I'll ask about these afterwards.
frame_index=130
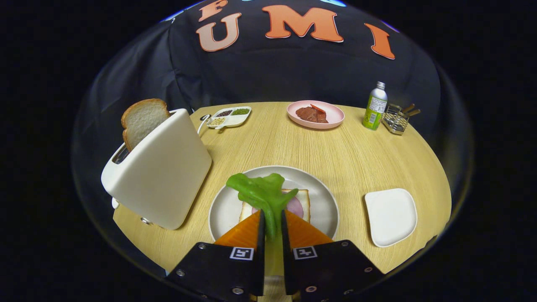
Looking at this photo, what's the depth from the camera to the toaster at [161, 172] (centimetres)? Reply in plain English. The estimated depth of the toaster at [161, 172] from the camera is 15.5 centimeters.
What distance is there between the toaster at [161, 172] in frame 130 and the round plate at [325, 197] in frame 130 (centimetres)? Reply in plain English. Straight-line distance, the toaster at [161, 172] in frame 130 to the round plate at [325, 197] in frame 130: 26.1 centimeters.
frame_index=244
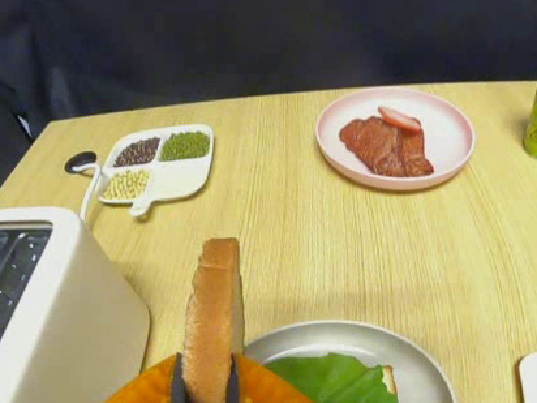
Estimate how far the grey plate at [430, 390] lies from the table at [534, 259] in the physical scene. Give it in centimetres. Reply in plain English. Taking depth into account, the table at [534, 259] and the grey plate at [430, 390] are 20.3 centimeters apart.
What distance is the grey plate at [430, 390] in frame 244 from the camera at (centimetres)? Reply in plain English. The grey plate at [430, 390] in frame 244 is at a depth of 28.6 centimeters.
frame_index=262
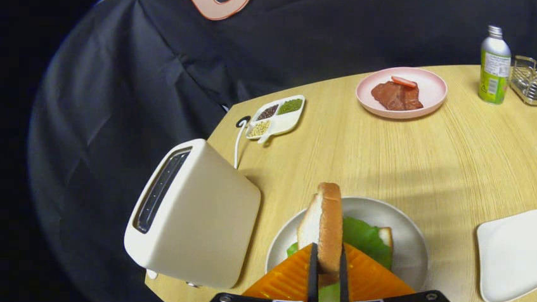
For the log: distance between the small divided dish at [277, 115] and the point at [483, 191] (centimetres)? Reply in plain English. The real-world distance between the small divided dish at [277, 115] and the point at [483, 191] is approximately 49.7 centimeters.
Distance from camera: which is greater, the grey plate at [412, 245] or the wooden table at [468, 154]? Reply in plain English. For the grey plate at [412, 245] versus the wooden table at [468, 154], the deeper object is the wooden table.
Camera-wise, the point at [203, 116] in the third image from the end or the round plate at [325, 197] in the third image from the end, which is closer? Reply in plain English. Of the point at [203, 116] in the third image from the end and the round plate at [325, 197] in the third image from the end, the lower depth value goes to the round plate at [325, 197] in the third image from the end.
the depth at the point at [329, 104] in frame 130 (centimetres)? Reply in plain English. The camera is separated from the point at [329, 104] in frame 130 by 49.2 centimeters.
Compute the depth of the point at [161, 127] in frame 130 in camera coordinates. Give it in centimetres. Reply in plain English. The camera's distance to the point at [161, 127] in frame 130 comes out to 15.4 centimeters.
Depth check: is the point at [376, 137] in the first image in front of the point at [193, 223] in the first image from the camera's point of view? no
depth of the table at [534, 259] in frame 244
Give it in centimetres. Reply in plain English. The table at [534, 259] in frame 244 has a depth from the camera of 38.3 centimeters.
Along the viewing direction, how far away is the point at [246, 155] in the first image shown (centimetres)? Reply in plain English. The point at [246, 155] in the first image shown is at a depth of 33.2 centimeters.
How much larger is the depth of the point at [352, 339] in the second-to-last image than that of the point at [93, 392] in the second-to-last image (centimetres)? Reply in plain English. Behind the point at [93, 392] in the second-to-last image, at a greater camera distance, sits the point at [352, 339] in the second-to-last image, by 7.8 centimeters.
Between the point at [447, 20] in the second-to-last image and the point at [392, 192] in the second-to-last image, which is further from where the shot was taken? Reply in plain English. Of the point at [392, 192] in the second-to-last image and the point at [447, 20] in the second-to-last image, the one sitting further away is the point at [447, 20] in the second-to-last image.
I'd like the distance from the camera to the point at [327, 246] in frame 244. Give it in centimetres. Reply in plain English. The point at [327, 246] in frame 244 appears at a camera distance of 44.0 centimeters.
